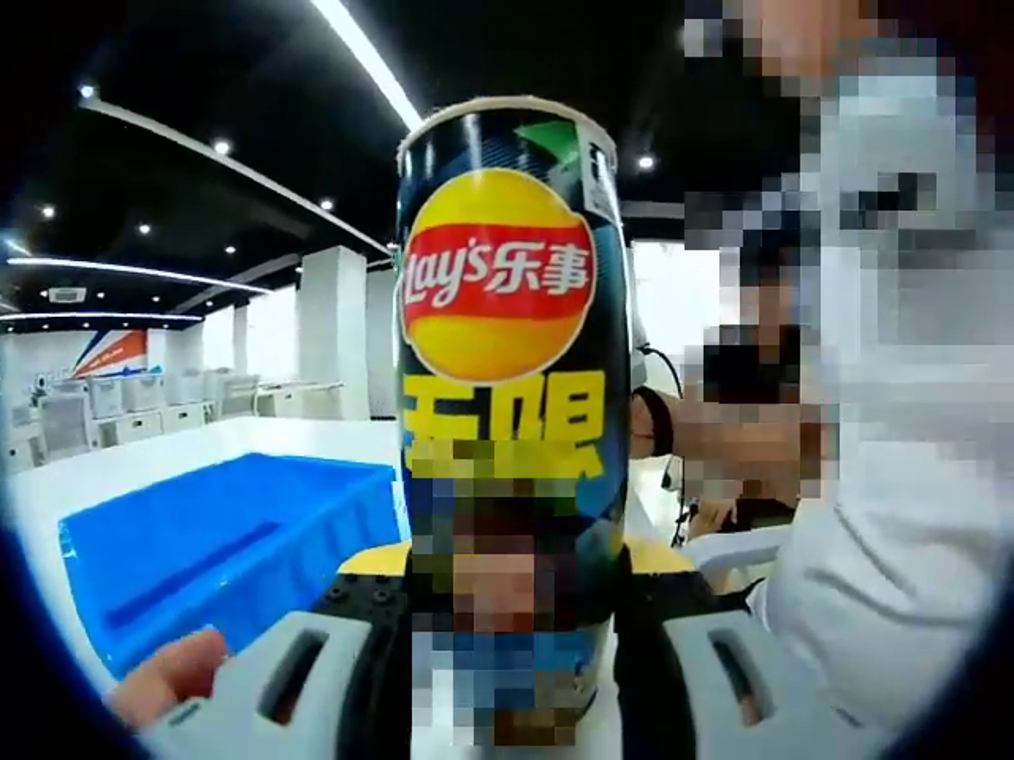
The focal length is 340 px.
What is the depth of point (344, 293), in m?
3.778
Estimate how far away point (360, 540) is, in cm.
15.9
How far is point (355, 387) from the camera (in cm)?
393.4
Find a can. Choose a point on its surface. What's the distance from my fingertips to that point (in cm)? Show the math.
Where the fingertips would meet: pixel (511, 514), depth ≈ 12.4 cm
Can: pixel (512, 262), depth ≈ 6.7 cm
Forward = object depth - fingertip depth = 6.7 - 12.4 = -5.7 cm
Right of the fingertips ≈ 0.1 cm
Down from the fingertips ≈ -7.6 cm
Total distance = sqrt(forward^2 + right^2 + down^2) = sqrt((-5.7)^2 + 0.1^2 + (-7.6)^2) = 9.5 cm
